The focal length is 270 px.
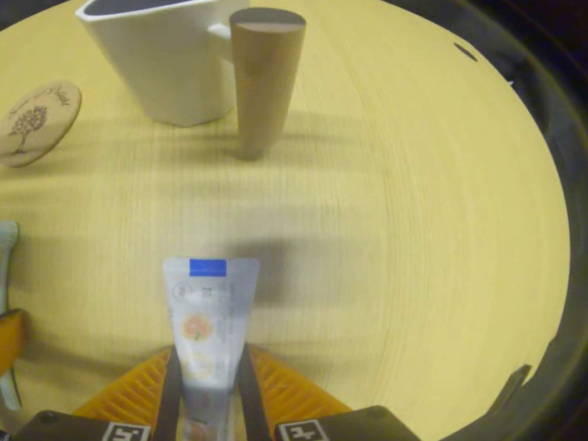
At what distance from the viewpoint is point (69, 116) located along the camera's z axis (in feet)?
0.42

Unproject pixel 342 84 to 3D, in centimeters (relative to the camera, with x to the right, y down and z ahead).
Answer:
(4.7, -12.0, 18.5)

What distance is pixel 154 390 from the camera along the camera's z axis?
0.07 metres

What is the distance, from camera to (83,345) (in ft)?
0.35

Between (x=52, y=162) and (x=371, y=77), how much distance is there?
262mm

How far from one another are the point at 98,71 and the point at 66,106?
0.04 metres

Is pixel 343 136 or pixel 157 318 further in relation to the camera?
pixel 343 136

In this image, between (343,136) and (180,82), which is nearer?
(180,82)

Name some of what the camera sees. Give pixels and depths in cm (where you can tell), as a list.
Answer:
- toothpaste (208,317): 10.5 cm
- cup (166,50)

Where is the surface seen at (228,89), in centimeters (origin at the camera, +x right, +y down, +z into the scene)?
(-3.0, -8.4, 13.0)

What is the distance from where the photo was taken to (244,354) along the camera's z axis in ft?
0.39

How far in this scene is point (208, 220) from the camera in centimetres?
14.1

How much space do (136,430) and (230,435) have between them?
84mm

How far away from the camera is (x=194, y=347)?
0.10 metres

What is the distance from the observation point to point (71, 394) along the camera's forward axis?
0.10m

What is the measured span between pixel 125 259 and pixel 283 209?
96 millimetres

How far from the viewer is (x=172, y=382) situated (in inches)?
3.35
